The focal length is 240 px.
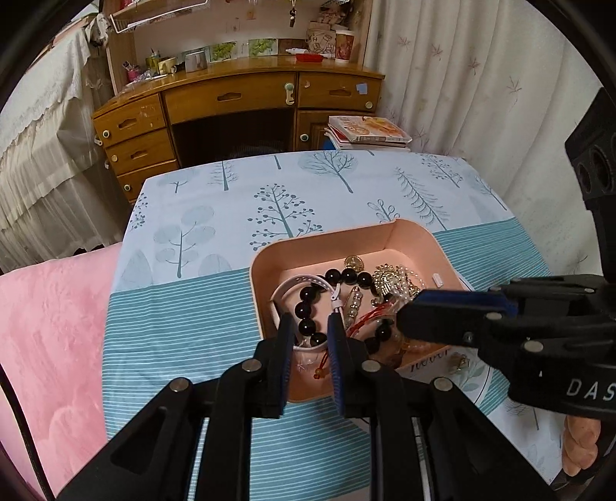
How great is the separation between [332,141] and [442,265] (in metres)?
0.67

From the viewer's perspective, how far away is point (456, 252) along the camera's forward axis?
0.866ft

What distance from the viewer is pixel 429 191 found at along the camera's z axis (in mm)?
332

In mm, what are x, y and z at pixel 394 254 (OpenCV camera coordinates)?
(98, -8, 253)

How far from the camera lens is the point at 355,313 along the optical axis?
0.685 ft

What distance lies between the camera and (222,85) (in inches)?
24.53

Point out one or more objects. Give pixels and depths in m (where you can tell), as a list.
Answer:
- pink bed cover (46, 332)
- black bead bracelet (308, 305)
- wooden desk (231, 104): 0.695 m
- peach jewelry tray (408, 235): 0.229 m

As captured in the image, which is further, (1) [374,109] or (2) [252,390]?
(1) [374,109]

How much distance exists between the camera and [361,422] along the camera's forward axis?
6.17 inches

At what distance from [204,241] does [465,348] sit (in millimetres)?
307

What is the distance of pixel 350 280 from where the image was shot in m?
0.22

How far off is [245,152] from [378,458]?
124.8 centimetres

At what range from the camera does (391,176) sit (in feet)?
1.12

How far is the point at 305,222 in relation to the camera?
274 millimetres

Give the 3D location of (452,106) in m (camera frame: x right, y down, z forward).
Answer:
(0.435, -0.461, 0.490)

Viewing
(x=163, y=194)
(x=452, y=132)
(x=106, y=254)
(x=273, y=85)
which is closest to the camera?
(x=163, y=194)

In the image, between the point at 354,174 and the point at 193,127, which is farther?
the point at 193,127

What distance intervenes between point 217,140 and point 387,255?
1.07m
